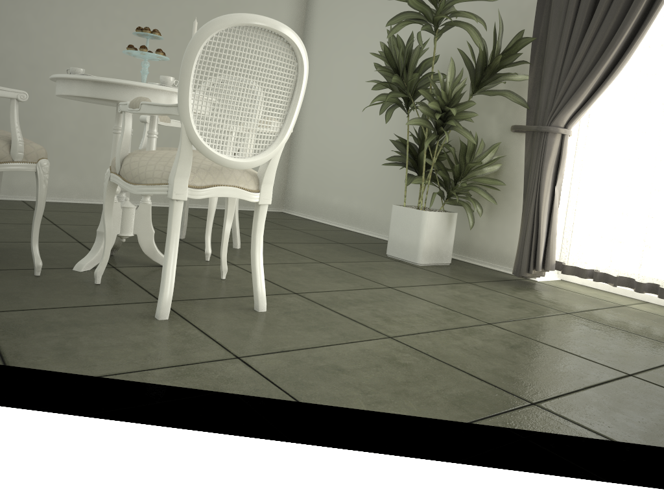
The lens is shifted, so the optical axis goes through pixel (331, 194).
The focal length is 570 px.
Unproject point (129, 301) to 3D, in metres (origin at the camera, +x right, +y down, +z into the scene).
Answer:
(-0.75, 0.40, 2.12)

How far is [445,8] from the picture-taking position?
11.4ft

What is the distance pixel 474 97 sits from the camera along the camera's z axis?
4113 millimetres

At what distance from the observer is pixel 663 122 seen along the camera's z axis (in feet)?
9.94

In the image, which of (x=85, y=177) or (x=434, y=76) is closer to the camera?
(x=434, y=76)

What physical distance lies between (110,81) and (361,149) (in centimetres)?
301

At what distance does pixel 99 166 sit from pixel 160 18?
139 centimetres

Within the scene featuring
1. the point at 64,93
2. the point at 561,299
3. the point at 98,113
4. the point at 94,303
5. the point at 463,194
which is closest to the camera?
the point at 94,303

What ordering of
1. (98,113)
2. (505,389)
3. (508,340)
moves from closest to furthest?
(505,389) < (508,340) < (98,113)

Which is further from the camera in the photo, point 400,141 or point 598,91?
point 400,141

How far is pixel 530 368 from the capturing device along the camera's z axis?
191 centimetres

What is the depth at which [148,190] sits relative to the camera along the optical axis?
201cm

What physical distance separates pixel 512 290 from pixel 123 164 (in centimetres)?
218

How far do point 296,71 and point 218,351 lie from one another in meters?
1.02

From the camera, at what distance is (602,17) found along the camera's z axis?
3113 millimetres

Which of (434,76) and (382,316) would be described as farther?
(434,76)

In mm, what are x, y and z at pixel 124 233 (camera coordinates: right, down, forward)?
(-966, 178, 2661)

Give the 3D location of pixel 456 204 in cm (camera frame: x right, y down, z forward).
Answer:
(83, 7, 385)

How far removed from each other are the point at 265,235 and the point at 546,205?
1.94 metres

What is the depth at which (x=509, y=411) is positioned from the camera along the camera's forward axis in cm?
153

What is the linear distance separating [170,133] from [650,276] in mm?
3925

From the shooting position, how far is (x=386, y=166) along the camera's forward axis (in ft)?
15.8

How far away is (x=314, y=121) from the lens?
18.5ft
